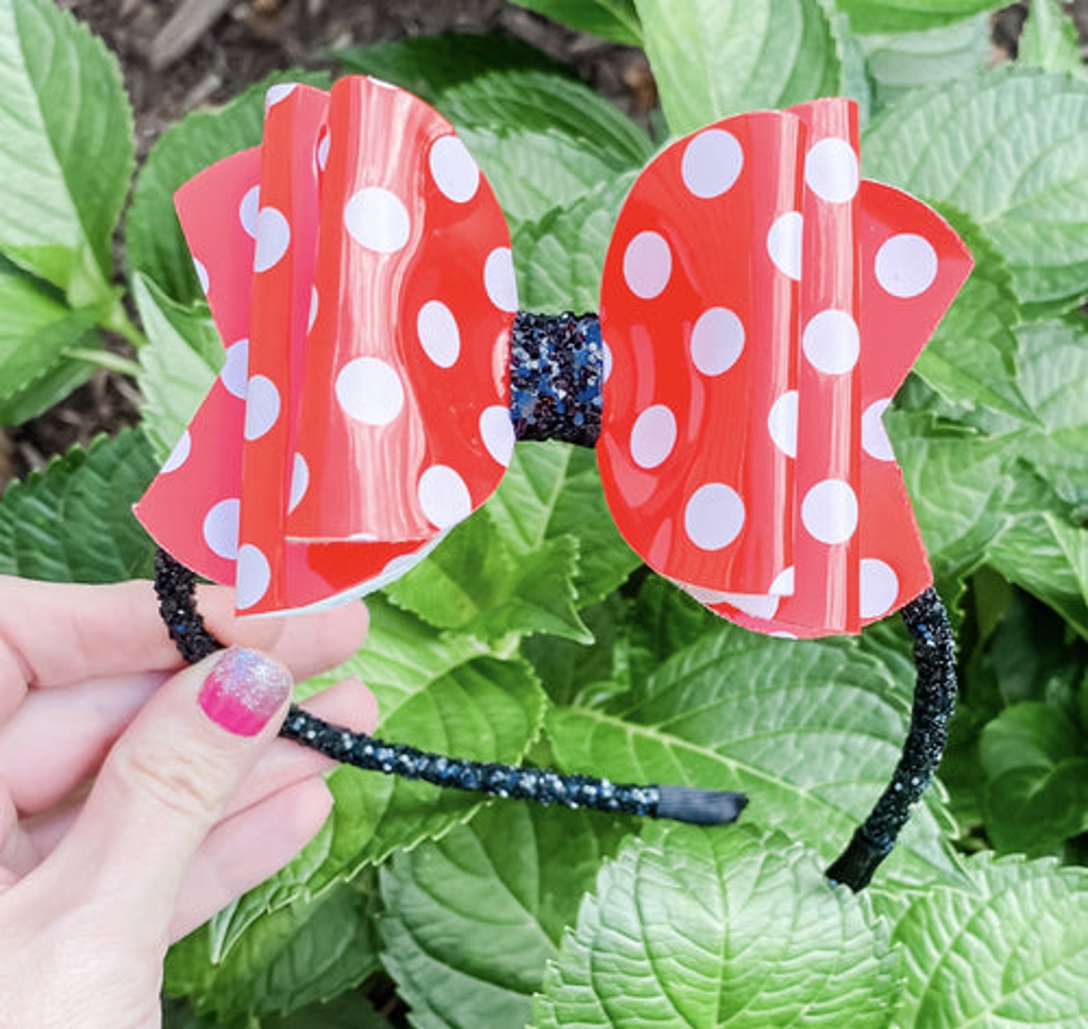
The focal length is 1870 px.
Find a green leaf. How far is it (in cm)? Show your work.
Location: (767, 736)
Edges: (553, 710), (936, 792)
Apparent span = sqrt((936 - 553)**2 + (792 - 710)**2) = 392 px
Actual span ~ 8.3 cm
Depth = focal length * actual span / apparent span = 1870 * 8.3 / 392 = 39.6 cm
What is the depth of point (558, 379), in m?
0.282
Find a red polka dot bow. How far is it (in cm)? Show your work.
Location: (686, 364)
Edges: (229, 351), (908, 364)
Apparent span = sqrt((908 - 229)**2 + (364 - 351)**2) = 679 px
Actual span ~ 9.7 cm
Depth = focal length * actual span / apparent span = 1870 * 9.7 / 679 = 26.7 cm
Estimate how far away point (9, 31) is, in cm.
44.0
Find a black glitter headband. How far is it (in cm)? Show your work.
Location: (573, 418)
Edges: (162, 555), (932, 764)
Apparent span = sqrt((932 - 162)**2 + (764 - 555)**2) = 798 px
Actual span ~ 12.8 cm
Depth = focal length * actual span / apparent span = 1870 * 12.8 / 798 = 30.0 cm
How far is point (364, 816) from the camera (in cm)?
37.0
